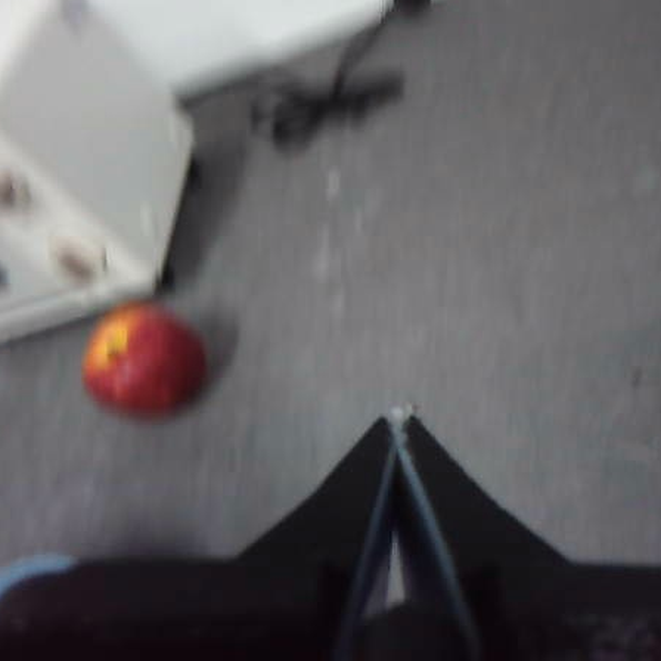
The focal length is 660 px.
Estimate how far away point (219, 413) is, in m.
0.449
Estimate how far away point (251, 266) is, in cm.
52.8
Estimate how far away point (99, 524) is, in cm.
42.8
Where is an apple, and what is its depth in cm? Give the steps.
Position in the image: (143, 357)
Opposite edges: (94, 331), (194, 398)
Span in the image = sqrt((194 - 94)**2 + (398 - 331)**2) = 120 px
Real span ~ 8.0 cm
Depth = focal length * real span / span in the image = 660 * 8.0 / 120 = 44.0 cm
